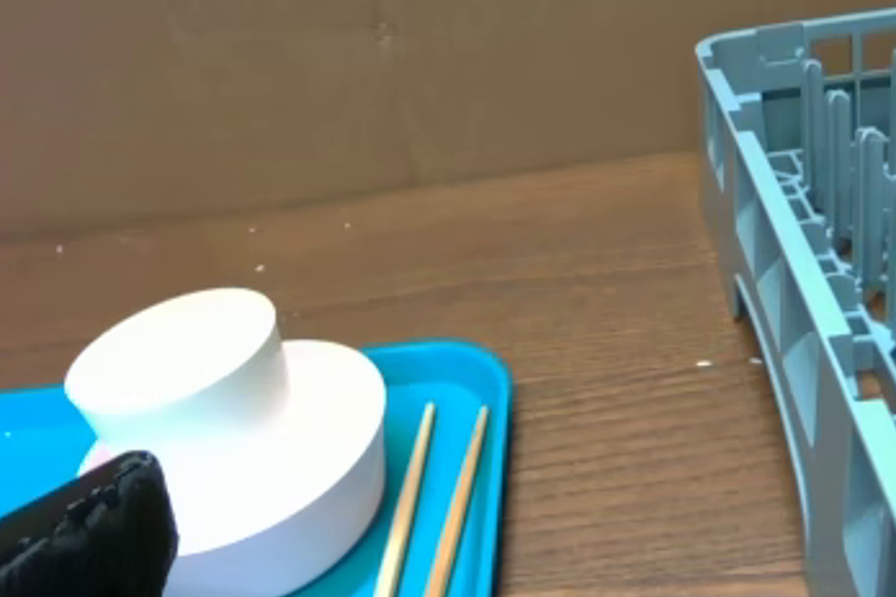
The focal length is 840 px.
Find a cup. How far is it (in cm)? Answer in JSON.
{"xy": [176, 366], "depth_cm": 30.2}
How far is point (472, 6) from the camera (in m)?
0.584
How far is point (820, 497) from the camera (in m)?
0.256
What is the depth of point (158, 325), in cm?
33.0
